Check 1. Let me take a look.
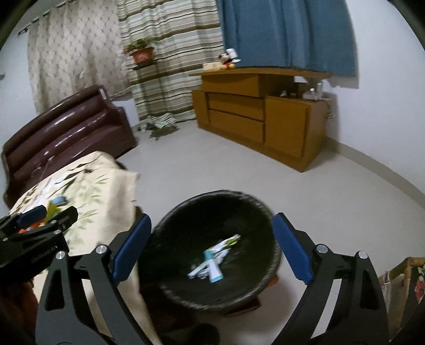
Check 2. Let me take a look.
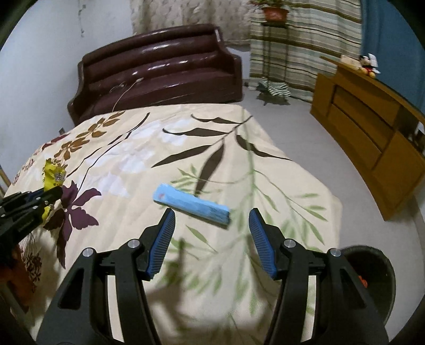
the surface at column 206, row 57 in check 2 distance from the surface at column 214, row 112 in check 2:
71.6 inches
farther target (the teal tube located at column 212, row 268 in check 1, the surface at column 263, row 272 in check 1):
the teal tube located at column 212, row 268 in check 1
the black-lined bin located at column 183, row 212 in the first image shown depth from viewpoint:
13.9 inches
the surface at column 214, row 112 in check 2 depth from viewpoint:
13.3 inches
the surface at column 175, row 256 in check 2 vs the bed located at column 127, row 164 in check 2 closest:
the surface at column 175, row 256 in check 2
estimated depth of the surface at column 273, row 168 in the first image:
46.0 inches
